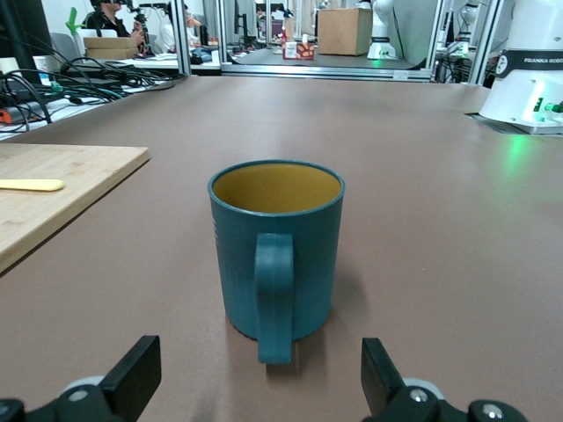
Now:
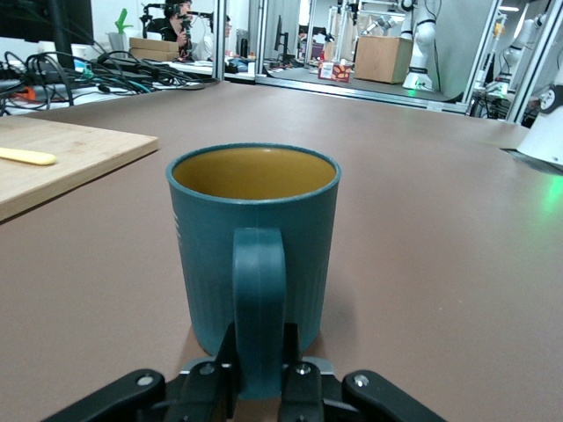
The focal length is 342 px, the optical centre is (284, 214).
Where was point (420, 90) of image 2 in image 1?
[385, 60]
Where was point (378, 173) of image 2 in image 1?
[356, 154]
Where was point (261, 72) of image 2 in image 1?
[226, 60]
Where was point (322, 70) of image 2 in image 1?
[286, 50]
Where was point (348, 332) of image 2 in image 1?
[353, 299]
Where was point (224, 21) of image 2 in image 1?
[183, 10]
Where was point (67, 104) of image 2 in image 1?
[45, 122]
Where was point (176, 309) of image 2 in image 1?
[210, 301]
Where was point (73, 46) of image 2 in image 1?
[34, 59]
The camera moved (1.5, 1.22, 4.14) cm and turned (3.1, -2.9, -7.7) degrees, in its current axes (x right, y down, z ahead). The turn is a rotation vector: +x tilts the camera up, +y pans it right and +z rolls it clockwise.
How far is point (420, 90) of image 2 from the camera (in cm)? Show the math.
Match in image 1: (385, 60)
Lens distortion: small
With the camera's turn undone = (385, 60) rotated by (-3.1, 2.9, 7.7) degrees = (420, 95)
Disparity in y = 95 - 90 = 5 px, too small to triangulate
Estimated depth ≈ 225.9 cm
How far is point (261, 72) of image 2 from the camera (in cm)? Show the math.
Match in image 1: (226, 60)
Lens distortion: small
With the camera's turn undone = (226, 60) rotated by (-3.1, 2.9, 7.7) degrees = (264, 78)
Disparity in y = 78 - 72 = 6 px, too small to triangulate
Estimated depth ≈ 198.6 cm
